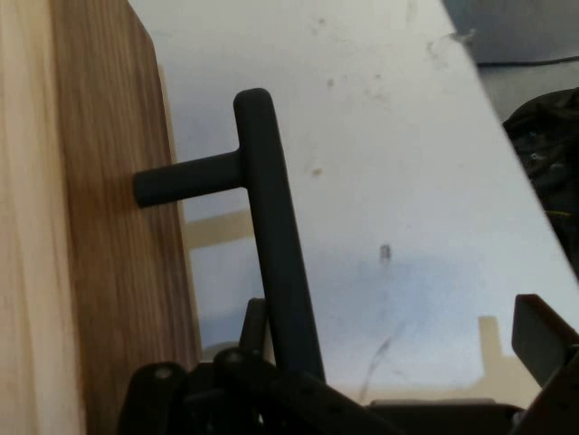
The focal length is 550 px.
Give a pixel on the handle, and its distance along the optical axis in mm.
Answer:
(266, 227), 174 mm

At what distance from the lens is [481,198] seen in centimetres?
26.6

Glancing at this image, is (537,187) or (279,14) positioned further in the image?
(537,187)

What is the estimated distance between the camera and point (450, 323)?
0.247 meters

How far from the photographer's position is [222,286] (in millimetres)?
256

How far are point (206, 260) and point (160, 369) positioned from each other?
138 mm

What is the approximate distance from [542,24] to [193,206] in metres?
1.027

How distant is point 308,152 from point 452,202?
7.4 cm

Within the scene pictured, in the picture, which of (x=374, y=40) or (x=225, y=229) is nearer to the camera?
(x=225, y=229)

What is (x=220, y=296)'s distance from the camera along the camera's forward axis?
0.255 m

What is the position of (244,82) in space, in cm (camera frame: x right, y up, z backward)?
(-2.3, 6.9, -28.3)

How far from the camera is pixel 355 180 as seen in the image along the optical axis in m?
0.263

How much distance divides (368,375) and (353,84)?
0.142 meters

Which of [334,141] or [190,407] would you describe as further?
[334,141]

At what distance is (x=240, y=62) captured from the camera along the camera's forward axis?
0.287 m

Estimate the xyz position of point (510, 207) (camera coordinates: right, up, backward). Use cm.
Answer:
(10.6, 0.4, -26.5)

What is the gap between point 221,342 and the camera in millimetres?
249

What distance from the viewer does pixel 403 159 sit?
269mm
